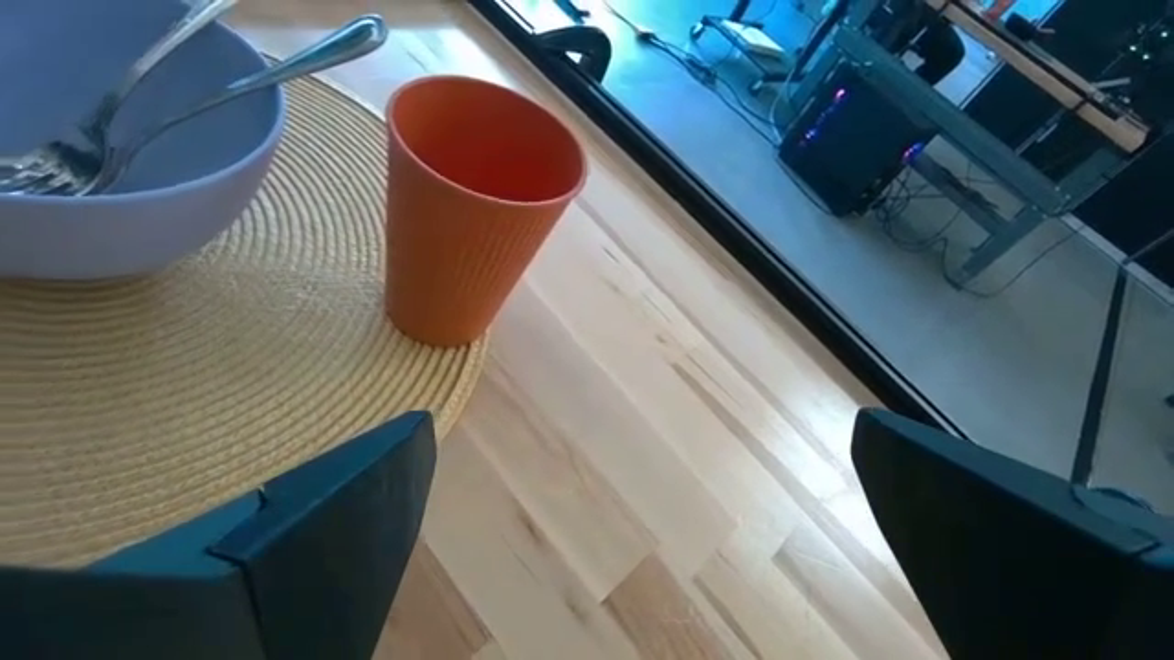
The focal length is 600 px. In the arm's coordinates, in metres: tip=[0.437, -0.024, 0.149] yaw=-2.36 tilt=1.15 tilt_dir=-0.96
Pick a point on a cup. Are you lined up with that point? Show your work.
Cup: pixel (474, 209)
Where the gripper would land if it went straight down: (471, 657)
Error right in the picture ≈ -0.040 m
Error up in the picture ≈ 0.119 m
Picture right, in the arm's axes = (cos(yaw), sin(yaw)) = (cos(-2.36), sin(-2.36)) = (-0.710, -0.704)
Picture up, in the arm's axes = (-sin(yaw), cos(yaw)) = (0.704, -0.710)
Move = error right * picture right + error up * picture up = -0.040 * (-0.710, -0.704) + 0.119 * (0.704, -0.710) = (0.112, -0.056) m
Target = tip + move = (0.437, -0.024) + (0.112, -0.056) = (0.549, -0.080) m
Length of the move = sqrt(0.112^2 + (-0.056)^2) = 0.125 m
Lined up (within 0.02 m)? 0.125 >= 0.02, so no
